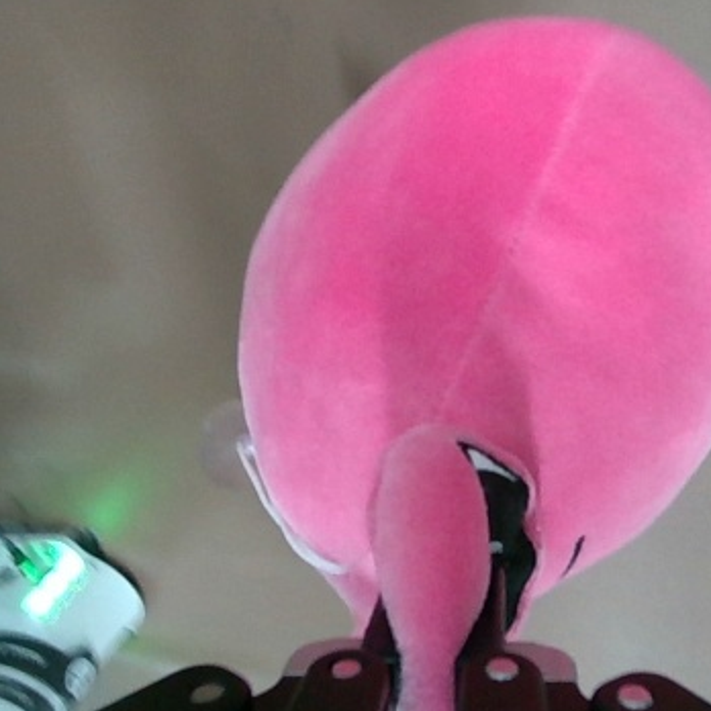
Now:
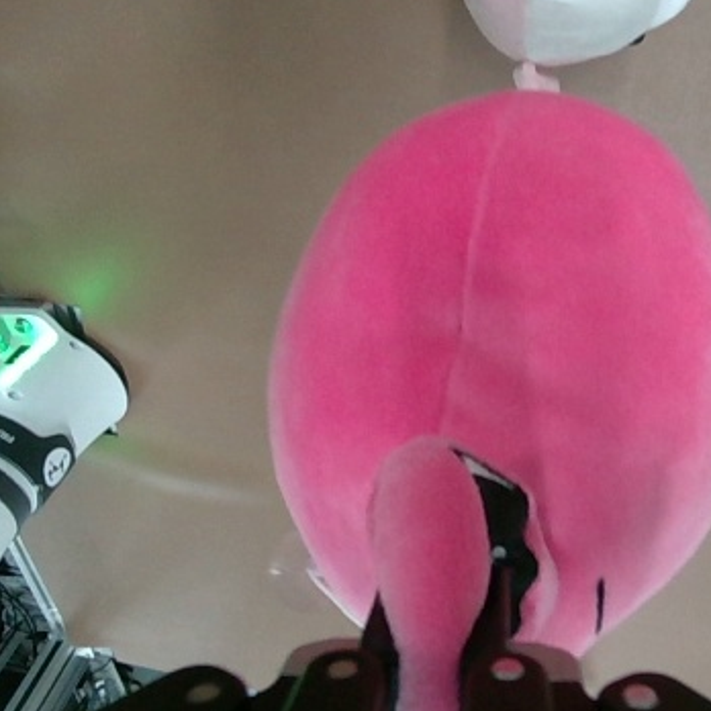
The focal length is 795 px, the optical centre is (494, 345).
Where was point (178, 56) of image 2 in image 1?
[169, 347]
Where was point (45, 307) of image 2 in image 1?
[67, 532]
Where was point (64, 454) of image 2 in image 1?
[88, 666]
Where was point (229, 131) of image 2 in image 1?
[212, 397]
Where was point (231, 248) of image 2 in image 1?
[220, 481]
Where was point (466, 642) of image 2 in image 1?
on the gripper
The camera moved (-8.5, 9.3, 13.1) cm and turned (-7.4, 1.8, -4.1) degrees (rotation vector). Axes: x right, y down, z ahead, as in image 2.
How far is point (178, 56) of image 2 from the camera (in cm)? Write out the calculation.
Same point in image 1: (169, 347)
Lens distortion: small
Corrected for the turn = (169, 347) rotated by (7.4, -1.8, 4.1) degrees = (140, 218)
Shift in y = 218 - 56 = 162 px
Pixels from centre = 218 - 345 = -127 px
Depth = (focal length * move down - pixels from centre * move ahead) / shift = (795 * 9.3 - (-127) * 13.1) / 162 = (7393.5 - (-1663.7)) / 162 = 9057.2 / 162 = 55.9 cm
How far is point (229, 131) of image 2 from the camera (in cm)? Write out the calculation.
Same point in image 1: (212, 397)
Lens distortion: small
Corrected for the turn = (212, 397) rotated by (7.4, -1.8, 4.1) degrees = (184, 273)
Shift in y = 273 - 131 = 142 px
Pixels from centre = 273 - 345 = -72 px
Depth = (focal length * move down - pixels from centre * move ahead) / shift = (795 * 9.3 - (-72) * 13.1) / 142 = (7393.5 - (-943.2)) / 142 = 8336.7 / 142 = 58.7 cm
